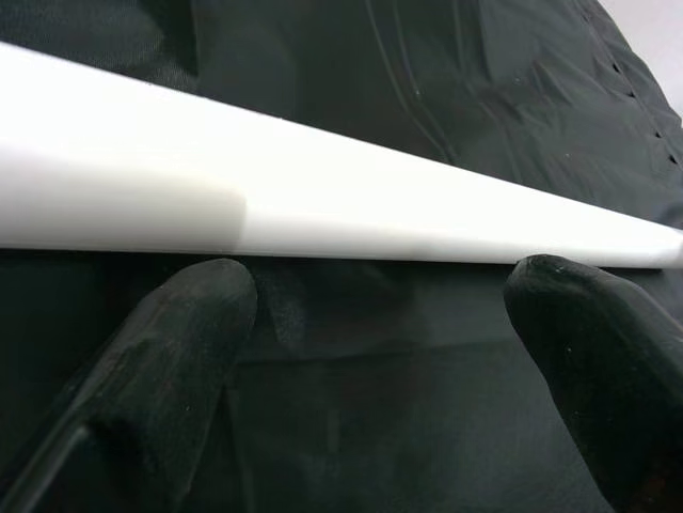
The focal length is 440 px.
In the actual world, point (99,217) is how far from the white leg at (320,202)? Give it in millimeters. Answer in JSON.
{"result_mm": 49}
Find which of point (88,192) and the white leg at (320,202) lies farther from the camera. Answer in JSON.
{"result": "white leg at (320,202)"}
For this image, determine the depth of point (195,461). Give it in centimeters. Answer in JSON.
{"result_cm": 7.1}
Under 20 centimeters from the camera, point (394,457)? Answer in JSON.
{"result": true}
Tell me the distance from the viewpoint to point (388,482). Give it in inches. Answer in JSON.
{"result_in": 4.6}
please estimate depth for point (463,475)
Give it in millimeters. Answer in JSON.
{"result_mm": 127}
